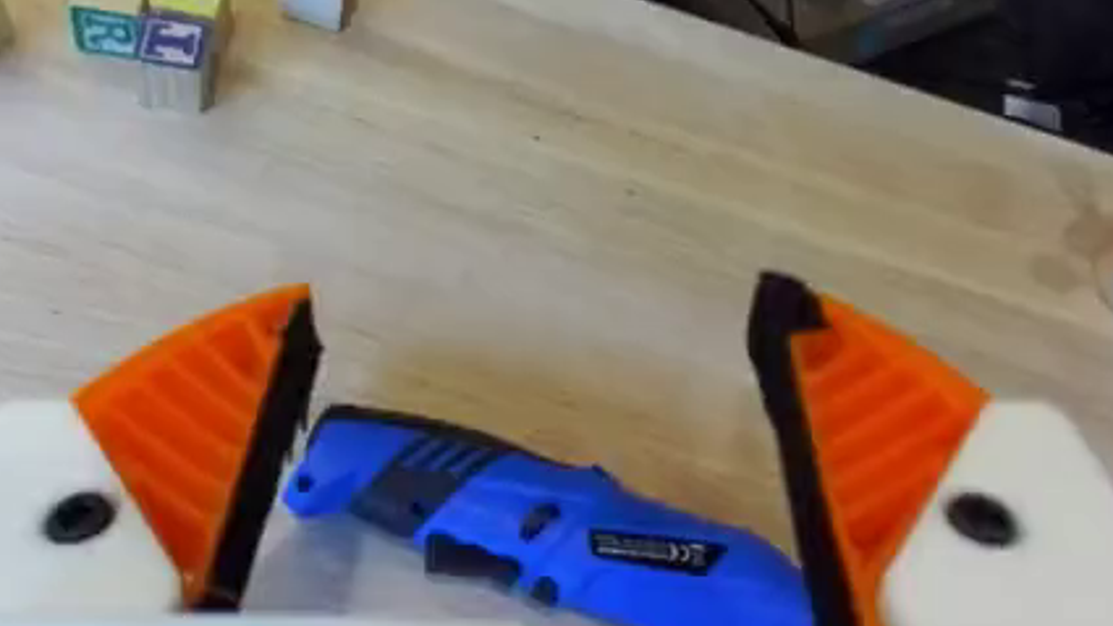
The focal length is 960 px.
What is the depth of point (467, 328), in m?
0.408
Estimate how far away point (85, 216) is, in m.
0.394
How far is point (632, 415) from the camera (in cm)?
40.5
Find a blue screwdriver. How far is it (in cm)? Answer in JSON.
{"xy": [551, 535], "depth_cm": 33.1}
